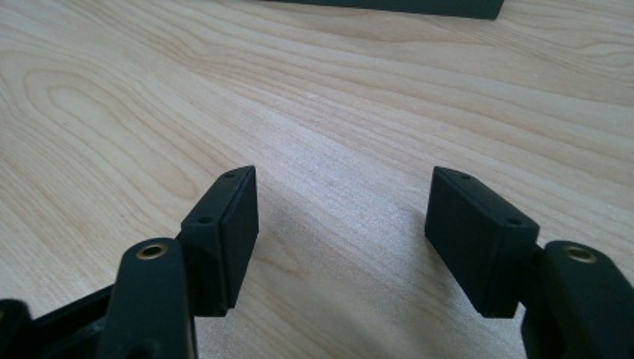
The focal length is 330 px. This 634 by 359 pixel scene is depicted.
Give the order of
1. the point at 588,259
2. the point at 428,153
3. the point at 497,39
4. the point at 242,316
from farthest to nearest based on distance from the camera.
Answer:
the point at 497,39 → the point at 428,153 → the point at 242,316 → the point at 588,259

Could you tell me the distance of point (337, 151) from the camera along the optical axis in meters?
0.12

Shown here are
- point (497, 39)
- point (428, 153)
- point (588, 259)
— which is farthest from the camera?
point (497, 39)

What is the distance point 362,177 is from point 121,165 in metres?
0.10

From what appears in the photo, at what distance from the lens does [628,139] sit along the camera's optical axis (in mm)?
119

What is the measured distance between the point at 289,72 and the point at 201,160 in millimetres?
57

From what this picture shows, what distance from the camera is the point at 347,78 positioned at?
5.68 inches

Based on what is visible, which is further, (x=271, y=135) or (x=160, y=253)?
(x=271, y=135)

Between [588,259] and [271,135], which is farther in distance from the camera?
[271,135]

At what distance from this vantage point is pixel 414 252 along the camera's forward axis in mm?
103

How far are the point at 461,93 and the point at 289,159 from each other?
77mm

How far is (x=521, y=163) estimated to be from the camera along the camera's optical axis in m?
0.12

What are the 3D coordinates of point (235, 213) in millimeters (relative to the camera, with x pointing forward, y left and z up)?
(74, 18, -8)

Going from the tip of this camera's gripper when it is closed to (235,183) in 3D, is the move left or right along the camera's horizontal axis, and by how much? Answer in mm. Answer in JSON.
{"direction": "left", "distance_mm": 30}

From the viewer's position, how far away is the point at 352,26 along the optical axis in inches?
6.41

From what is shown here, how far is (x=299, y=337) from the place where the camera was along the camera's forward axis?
9.3 centimetres

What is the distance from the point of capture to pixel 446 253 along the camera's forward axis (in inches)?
3.63

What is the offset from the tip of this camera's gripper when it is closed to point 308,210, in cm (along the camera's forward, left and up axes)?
(0.1, 1.1, -0.4)

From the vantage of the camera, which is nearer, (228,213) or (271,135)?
(228,213)

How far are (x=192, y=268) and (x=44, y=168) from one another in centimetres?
10.8

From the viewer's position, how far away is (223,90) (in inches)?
5.75

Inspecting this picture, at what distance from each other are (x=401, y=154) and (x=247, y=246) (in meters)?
0.07

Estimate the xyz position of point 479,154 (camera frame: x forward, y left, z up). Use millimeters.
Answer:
(120, -60, 9)

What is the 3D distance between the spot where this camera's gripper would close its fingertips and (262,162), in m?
0.04

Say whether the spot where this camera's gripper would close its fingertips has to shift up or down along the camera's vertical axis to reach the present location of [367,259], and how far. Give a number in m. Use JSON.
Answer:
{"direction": "down", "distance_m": 0.019}

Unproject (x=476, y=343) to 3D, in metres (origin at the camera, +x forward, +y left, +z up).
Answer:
(0.089, -0.044, -0.045)

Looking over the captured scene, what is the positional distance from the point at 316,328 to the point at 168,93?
0.12m
